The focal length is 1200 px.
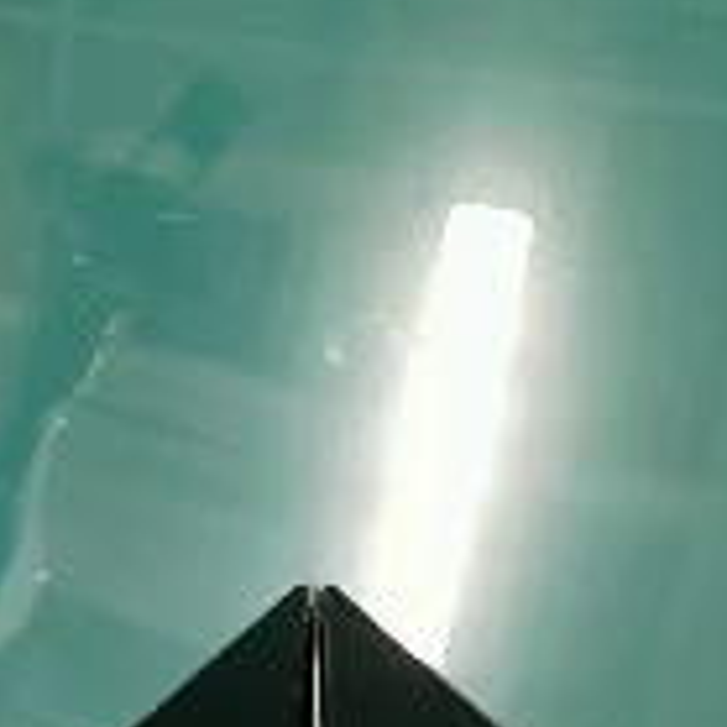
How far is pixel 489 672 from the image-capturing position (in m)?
0.394

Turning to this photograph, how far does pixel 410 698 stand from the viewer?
12.5cm

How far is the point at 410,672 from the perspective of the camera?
0.133 m

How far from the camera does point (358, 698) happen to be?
0.413 feet

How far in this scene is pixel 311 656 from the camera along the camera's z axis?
0.142m

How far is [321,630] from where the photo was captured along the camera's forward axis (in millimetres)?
147

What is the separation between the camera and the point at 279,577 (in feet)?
1.390

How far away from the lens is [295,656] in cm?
13.9
